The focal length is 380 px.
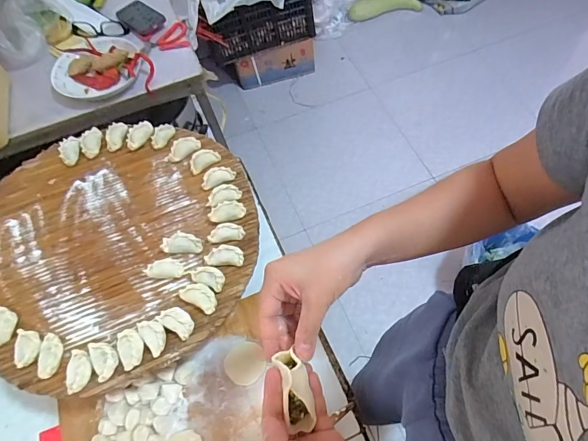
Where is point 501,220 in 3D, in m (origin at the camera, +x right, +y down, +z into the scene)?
(0.233, 0.000, 0.401)

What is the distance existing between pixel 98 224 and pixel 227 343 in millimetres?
292

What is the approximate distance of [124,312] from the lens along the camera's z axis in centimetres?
57.8

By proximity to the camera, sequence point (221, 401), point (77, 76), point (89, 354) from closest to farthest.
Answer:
point (89, 354) → point (221, 401) → point (77, 76)

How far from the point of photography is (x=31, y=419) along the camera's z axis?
2.069ft

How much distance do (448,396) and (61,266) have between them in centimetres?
59.5

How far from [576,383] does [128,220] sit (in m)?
0.641

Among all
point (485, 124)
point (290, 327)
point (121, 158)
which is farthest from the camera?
point (485, 124)

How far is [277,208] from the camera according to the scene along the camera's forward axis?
5.311 ft

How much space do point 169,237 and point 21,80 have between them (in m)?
0.700

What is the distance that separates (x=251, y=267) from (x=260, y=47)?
1587 mm

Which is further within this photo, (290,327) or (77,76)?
(77,76)

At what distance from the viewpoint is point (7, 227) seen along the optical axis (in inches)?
26.80

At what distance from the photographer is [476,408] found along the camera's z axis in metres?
0.306

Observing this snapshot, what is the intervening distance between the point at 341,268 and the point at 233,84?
77.68 inches

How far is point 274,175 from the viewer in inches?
68.46

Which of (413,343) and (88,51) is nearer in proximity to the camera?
(413,343)

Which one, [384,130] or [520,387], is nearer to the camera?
[520,387]

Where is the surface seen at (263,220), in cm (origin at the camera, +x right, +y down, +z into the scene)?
(-5.8, 0.3, 77.2)

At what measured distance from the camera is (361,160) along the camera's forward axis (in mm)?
1719

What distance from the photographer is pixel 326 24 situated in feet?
6.981

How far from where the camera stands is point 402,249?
35.9 centimetres

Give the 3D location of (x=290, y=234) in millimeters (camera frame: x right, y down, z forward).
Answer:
(-7, 60, 1548)
